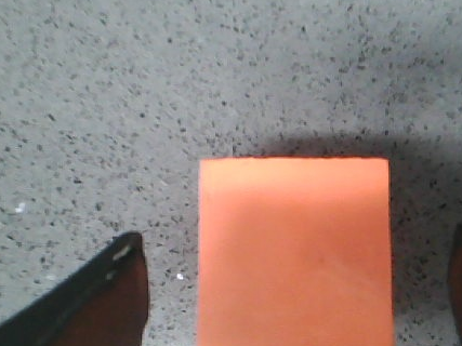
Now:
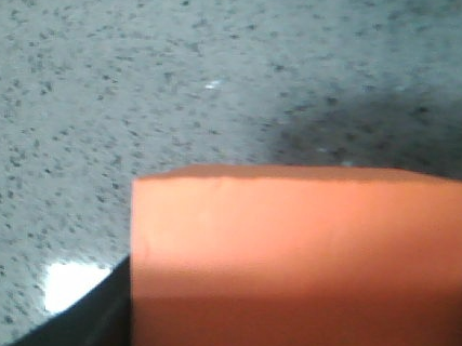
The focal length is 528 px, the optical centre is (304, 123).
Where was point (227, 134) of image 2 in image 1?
out of view
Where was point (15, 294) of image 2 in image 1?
out of view
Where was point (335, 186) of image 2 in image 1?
moved
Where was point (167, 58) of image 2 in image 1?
out of view
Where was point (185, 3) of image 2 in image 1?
out of view
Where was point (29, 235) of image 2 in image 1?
out of view
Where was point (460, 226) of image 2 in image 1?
moved
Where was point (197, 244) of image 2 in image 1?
moved
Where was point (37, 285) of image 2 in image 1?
out of view
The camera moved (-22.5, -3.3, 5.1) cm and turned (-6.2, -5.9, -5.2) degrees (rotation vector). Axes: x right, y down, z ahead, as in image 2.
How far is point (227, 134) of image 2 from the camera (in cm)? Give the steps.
Match in image 1: out of view, so can't triangulate
Depth: about 19.3 cm
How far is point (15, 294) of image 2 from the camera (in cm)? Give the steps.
Match in image 1: out of view, so can't triangulate
Depth: about 19.0 cm
